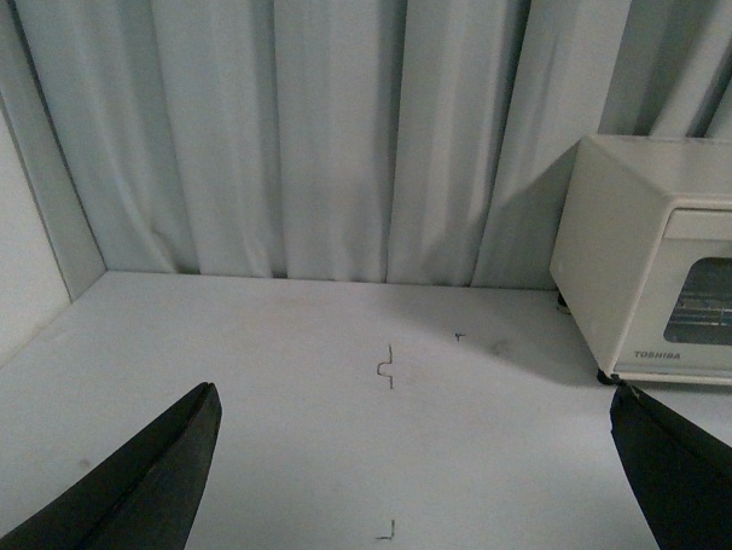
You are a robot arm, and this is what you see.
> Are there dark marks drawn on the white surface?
Yes, a few dark lines
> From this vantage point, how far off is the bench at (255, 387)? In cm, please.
47.5
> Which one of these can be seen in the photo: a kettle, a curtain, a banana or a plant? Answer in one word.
Curtain
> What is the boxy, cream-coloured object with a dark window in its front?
A toaster oven or microwave
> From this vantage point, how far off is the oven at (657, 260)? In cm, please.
38.6
